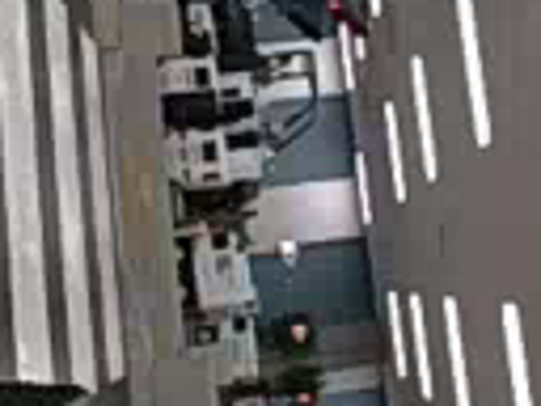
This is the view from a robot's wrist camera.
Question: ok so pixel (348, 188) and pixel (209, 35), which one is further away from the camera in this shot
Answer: Pixel (348, 188).

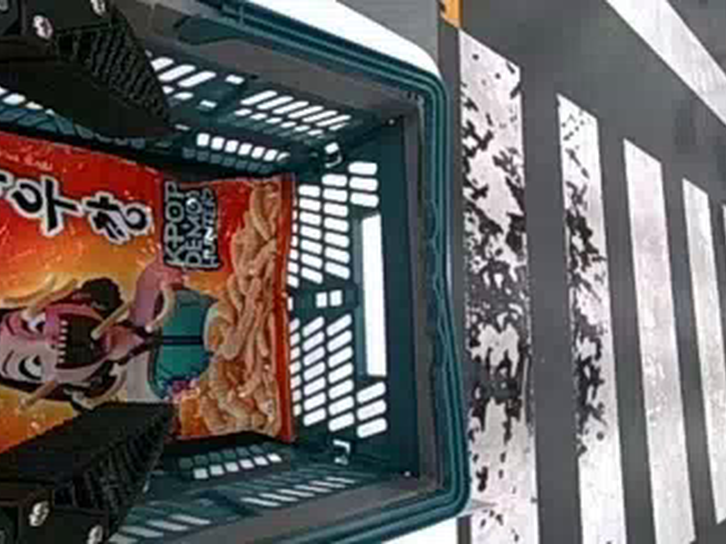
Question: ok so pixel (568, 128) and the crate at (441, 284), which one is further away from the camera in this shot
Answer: Pixel (568, 128).

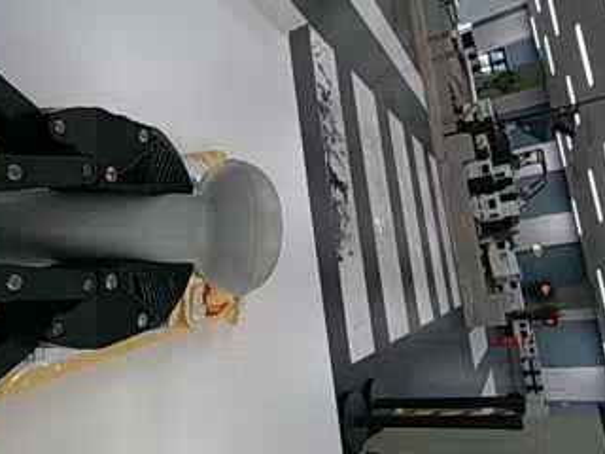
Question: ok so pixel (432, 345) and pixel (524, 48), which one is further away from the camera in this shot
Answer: Pixel (524, 48).

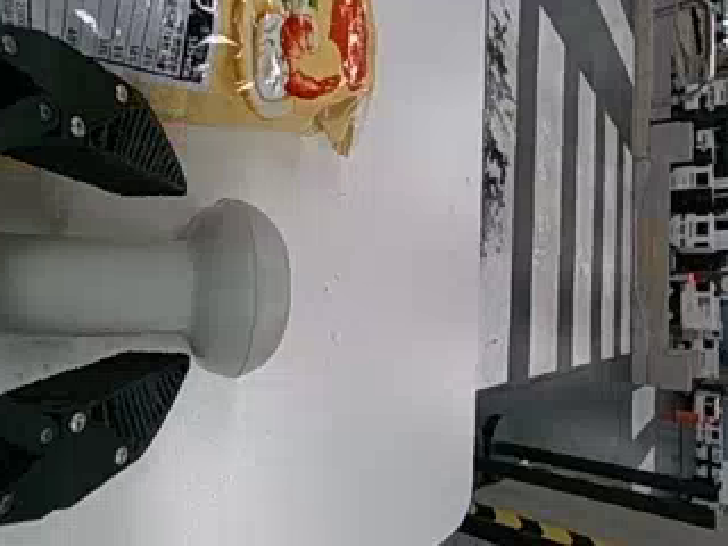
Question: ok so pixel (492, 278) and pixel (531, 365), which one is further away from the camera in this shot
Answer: Pixel (531, 365).

